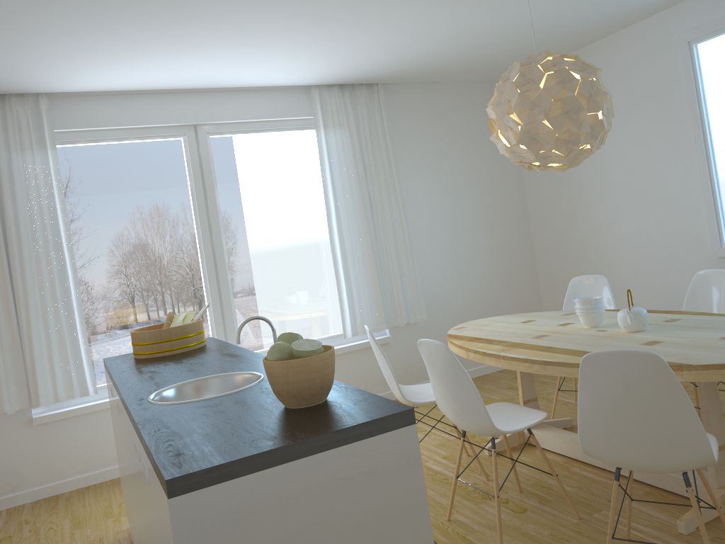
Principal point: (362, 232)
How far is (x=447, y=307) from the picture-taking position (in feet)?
18.5

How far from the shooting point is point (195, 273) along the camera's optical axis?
189 inches

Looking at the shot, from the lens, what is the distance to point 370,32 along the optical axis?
406cm

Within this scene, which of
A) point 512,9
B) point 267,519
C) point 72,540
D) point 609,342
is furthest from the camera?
point 512,9

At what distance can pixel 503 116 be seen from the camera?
3.18m

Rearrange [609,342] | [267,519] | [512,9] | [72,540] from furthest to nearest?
[512,9] > [72,540] > [609,342] > [267,519]

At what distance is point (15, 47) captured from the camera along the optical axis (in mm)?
3421

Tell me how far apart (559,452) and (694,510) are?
59.5 inches

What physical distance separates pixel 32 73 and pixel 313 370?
10.5ft

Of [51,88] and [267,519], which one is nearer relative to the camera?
[267,519]

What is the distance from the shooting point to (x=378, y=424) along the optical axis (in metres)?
1.51

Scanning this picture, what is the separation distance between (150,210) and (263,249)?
921mm

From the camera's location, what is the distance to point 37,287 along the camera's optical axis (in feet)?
13.7

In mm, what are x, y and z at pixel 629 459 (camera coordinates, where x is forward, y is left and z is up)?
(2152, -915, -779)

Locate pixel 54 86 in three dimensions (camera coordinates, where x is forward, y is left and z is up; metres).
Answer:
(4.19, 2.06, 0.97)

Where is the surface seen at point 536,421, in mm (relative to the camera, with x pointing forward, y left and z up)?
(2766, -767, -836)

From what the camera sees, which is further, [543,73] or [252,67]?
[252,67]

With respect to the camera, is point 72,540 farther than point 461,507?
Yes

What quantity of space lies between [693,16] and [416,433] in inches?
159

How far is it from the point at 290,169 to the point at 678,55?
9.97 ft

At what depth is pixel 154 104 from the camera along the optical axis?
15.4ft

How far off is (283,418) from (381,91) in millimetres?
4180

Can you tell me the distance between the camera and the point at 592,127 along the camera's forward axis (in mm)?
3081
